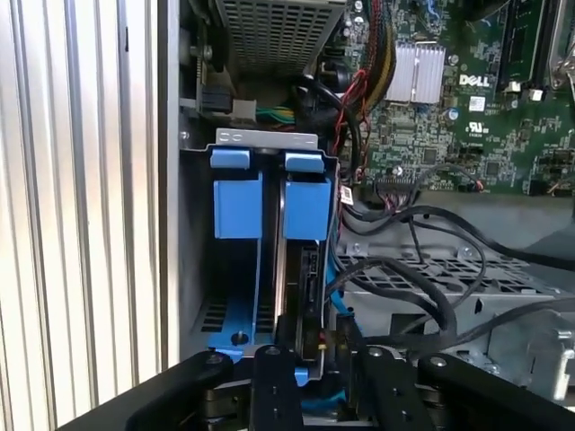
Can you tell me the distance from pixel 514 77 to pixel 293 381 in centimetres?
30.2

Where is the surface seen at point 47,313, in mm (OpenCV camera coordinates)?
(-210, 82, 308)

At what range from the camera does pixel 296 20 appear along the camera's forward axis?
0.520ft

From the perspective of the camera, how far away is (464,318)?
24.5cm

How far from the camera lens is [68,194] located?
0.963ft

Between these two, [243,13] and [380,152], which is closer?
[243,13]

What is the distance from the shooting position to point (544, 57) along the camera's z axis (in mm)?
282

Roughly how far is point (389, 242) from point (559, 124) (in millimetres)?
180

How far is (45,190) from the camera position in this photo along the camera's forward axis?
0.29 metres

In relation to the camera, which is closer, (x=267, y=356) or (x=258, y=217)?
(x=267, y=356)

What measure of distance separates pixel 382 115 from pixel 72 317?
1.047ft

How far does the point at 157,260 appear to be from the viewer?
12.22 inches

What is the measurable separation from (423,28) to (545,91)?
0.365 ft

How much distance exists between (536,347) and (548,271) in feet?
0.29

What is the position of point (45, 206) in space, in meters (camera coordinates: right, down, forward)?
(-0.201, -0.012, 0.293)

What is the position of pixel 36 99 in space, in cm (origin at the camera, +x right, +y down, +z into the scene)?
(-19.8, -9.6, 27.8)

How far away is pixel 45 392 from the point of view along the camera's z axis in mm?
318

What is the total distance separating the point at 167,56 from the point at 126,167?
18.4 centimetres

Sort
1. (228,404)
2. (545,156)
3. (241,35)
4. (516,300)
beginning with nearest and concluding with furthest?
(228,404), (241,35), (516,300), (545,156)

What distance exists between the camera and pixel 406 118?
0.972 ft

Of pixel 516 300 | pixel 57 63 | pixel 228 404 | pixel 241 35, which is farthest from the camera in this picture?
pixel 57 63

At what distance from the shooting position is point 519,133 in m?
0.31

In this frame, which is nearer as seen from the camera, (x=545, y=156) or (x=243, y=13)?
(x=243, y=13)
